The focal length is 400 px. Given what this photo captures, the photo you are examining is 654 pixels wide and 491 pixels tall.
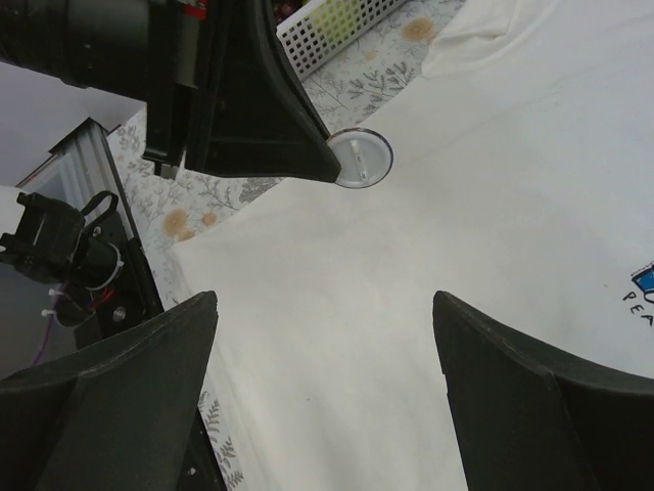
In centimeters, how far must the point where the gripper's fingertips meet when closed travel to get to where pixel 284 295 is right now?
28.4

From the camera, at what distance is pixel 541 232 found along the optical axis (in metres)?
0.362

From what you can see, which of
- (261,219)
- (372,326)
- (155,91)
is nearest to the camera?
(155,91)

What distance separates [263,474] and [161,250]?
302 mm

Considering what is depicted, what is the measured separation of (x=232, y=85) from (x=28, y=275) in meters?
0.397

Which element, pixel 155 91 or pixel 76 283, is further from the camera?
pixel 76 283

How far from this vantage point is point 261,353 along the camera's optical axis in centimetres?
41.3

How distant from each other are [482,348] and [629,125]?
1.276ft

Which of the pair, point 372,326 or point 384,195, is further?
point 384,195

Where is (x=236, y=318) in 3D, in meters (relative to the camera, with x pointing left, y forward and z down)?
(0.099, 0.438, 0.075)

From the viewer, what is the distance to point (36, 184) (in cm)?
69.4

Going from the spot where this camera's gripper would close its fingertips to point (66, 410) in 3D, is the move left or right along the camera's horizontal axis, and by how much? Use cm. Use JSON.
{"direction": "left", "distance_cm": 4.1}

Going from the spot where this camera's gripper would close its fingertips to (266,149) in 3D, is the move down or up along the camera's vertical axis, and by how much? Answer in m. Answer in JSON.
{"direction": "up", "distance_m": 0.073}

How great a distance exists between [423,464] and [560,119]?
13.76 inches

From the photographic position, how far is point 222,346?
433mm

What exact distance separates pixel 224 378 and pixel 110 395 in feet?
1.186

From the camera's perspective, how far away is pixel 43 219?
0.424 meters

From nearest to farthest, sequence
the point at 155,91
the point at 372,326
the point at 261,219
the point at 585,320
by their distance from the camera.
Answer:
1. the point at 155,91
2. the point at 585,320
3. the point at 372,326
4. the point at 261,219

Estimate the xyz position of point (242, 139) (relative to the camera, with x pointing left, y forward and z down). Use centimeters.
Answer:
(4.3, 20.3, -5.6)

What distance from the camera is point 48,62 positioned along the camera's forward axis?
0.539 ft

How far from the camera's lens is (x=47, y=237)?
424 mm

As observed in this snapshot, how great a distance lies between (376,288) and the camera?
1.299 feet

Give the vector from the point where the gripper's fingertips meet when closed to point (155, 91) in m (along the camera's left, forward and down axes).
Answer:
(0.069, 0.015, -0.084)

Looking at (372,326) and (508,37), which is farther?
(508,37)

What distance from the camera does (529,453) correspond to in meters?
0.078

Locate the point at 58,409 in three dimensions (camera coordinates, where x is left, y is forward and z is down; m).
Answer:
(0.043, 0.063, 0.025)

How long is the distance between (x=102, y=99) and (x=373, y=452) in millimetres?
700
